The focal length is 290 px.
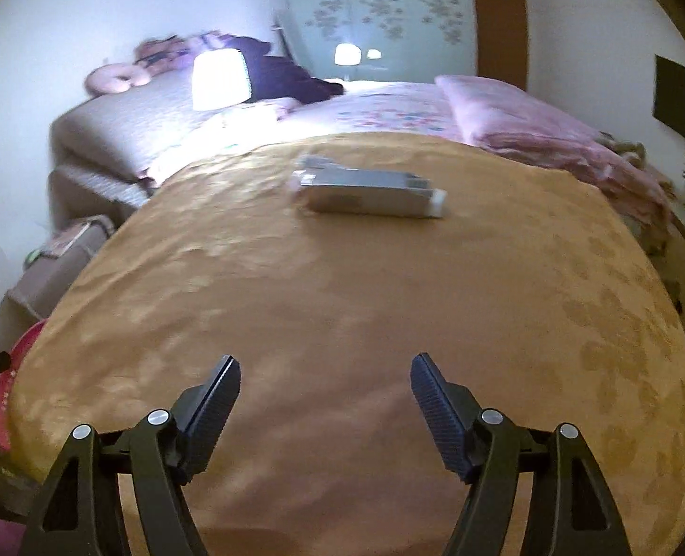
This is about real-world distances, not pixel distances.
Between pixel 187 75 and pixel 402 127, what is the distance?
1.215 meters

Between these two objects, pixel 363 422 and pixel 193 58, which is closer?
pixel 363 422

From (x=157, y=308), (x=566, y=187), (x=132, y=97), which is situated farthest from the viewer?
(x=132, y=97)

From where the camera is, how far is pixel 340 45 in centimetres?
181.4

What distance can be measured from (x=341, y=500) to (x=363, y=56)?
3.832 metres

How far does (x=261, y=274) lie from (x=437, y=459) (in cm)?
15.1

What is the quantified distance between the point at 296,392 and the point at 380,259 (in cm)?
10.2

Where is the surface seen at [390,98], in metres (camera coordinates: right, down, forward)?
(0.267, -0.948, 1.315)

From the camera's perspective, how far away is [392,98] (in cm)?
130.9

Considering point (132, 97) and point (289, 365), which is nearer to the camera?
point (289, 365)

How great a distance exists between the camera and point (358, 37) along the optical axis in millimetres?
2579

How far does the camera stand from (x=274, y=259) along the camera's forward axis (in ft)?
0.649

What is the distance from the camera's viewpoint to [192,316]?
16.4cm

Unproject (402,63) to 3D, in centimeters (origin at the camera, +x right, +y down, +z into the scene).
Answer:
(74.6, -255.1, 271.4)

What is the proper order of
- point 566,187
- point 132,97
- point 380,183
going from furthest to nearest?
point 132,97, point 566,187, point 380,183

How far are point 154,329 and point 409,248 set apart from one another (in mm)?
182

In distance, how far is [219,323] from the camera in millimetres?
160

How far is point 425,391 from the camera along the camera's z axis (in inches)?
3.80

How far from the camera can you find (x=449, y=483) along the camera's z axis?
9.4 cm

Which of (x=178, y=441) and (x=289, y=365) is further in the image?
(x=289, y=365)

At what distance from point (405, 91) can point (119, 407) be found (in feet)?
6.359

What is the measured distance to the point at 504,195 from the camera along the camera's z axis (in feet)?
0.822

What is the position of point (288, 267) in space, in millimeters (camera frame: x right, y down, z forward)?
(-36, -7, 191)
